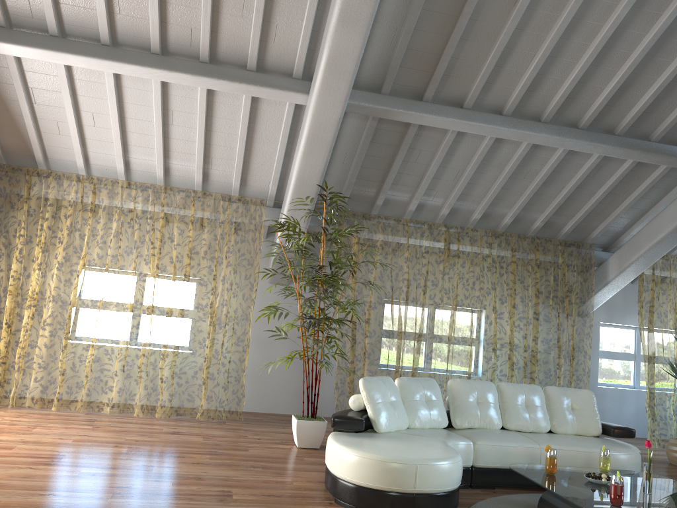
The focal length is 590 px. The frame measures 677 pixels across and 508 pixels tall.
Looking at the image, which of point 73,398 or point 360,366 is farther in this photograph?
point 73,398

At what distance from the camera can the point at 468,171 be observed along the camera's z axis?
21.7 feet

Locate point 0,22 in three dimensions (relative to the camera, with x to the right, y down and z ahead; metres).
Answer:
(-2.87, -1.97, 4.98)

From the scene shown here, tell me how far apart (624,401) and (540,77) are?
5.32 meters

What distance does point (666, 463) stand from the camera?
658cm

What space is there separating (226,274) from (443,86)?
796 cm

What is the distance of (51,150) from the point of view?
21.0 ft

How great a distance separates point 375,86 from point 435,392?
2921 mm

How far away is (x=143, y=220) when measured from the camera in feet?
47.0

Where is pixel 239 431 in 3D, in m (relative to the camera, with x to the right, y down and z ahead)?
(-1.02, 1.83, 6.05)

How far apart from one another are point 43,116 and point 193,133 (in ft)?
4.89

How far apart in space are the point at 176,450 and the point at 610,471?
134 inches

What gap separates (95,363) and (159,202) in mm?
4012

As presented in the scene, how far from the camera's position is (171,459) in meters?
4.62

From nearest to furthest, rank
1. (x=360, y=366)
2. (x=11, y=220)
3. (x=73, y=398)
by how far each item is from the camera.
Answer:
(x=360, y=366), (x=73, y=398), (x=11, y=220)

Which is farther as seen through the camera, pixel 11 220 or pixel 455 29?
pixel 11 220

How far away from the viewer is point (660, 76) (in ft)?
18.3

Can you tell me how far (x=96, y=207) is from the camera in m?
14.5

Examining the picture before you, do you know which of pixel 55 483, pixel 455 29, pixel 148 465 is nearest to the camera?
pixel 55 483

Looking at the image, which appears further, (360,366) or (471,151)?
(360,366)

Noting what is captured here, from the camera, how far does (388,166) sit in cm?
663

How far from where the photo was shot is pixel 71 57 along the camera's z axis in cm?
506

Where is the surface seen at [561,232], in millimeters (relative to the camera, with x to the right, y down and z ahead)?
(2927, -282, 7691)
